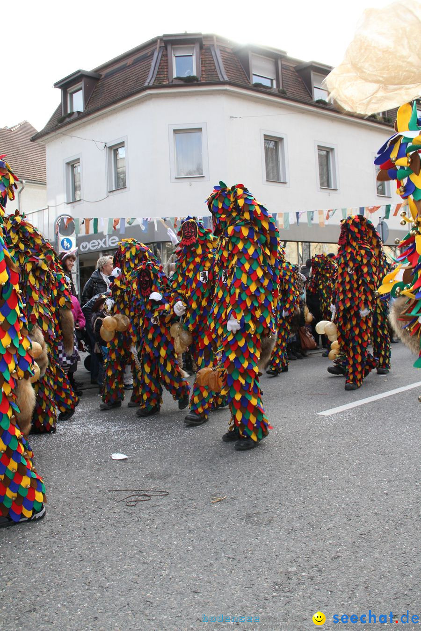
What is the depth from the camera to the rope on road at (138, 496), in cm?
359.0
